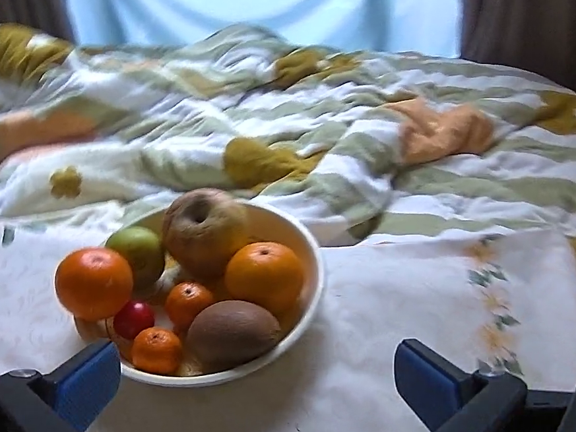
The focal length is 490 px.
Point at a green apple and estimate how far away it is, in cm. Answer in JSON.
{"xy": [138, 245], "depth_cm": 38.7}
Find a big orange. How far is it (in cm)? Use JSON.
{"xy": [94, 277], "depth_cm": 33.4}
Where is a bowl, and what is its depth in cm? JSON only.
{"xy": [266, 224], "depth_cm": 43.0}
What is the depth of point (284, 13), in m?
1.456
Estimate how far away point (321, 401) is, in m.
0.319
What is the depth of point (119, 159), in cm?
86.8
